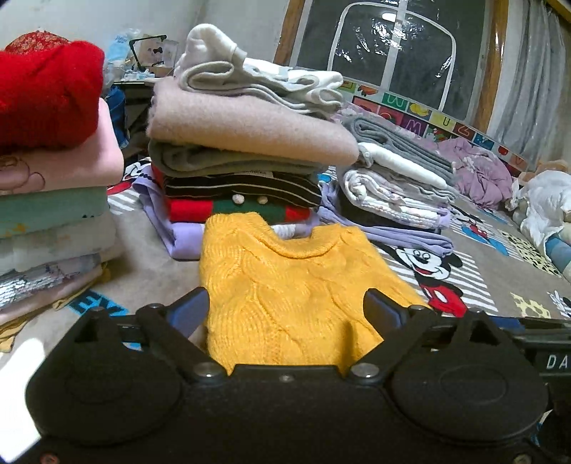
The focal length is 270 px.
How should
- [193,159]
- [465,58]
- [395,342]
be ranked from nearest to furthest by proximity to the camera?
[395,342], [193,159], [465,58]

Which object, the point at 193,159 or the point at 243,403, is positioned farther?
the point at 193,159

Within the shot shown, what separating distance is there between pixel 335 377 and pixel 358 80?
182.5 centimetres

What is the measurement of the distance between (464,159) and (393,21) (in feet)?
3.400

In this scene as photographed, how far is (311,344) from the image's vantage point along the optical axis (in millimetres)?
153

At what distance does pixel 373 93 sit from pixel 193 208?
162.4 cm

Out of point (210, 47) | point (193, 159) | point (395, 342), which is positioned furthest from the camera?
point (193, 159)

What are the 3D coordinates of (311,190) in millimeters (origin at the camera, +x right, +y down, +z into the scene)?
(34, -53, 354)

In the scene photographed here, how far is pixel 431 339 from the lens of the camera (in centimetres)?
7.7

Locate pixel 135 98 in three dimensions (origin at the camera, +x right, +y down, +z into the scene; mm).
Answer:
(-692, -597, 960)

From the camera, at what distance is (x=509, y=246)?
2.186 ft

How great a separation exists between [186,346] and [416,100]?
1.867 m

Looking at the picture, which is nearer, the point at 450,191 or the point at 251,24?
the point at 450,191

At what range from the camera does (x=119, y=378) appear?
49mm

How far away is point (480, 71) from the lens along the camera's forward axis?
125.6 cm

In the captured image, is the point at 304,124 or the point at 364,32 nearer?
the point at 304,124

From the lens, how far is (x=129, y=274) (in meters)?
0.237

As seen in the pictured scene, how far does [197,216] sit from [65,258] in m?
0.152

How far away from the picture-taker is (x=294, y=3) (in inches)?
53.93

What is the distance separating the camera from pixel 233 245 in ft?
0.764

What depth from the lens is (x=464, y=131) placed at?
4.559 ft

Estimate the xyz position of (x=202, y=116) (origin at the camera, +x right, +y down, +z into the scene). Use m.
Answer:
(-0.076, -0.102, 0.217)

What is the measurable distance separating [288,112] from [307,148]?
0.149 ft
